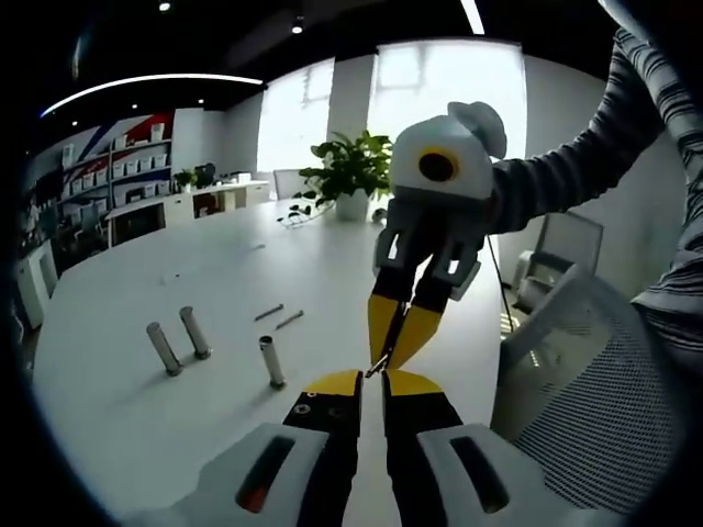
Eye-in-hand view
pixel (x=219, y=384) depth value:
0.19 meters.
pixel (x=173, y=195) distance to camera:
1.88 meters.
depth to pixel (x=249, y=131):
3.66 meters.
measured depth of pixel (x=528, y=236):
1.94 meters.
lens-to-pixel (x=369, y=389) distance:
0.22 meters.
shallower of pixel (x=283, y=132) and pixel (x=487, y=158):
Pixel (x=487, y=158).
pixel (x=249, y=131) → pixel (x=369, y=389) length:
5.06 meters.
